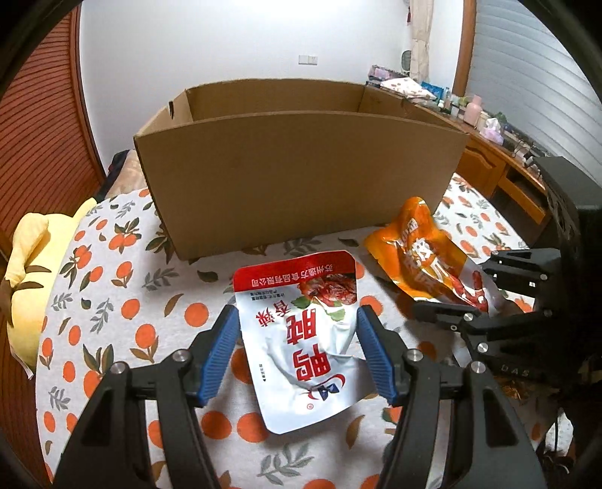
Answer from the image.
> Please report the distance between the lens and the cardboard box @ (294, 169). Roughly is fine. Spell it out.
sixteen centimetres
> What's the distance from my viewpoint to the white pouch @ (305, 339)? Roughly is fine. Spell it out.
eleven centimetres
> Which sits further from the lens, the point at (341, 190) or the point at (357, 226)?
the point at (357, 226)
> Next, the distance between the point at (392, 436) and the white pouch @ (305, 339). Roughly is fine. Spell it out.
ten centimetres
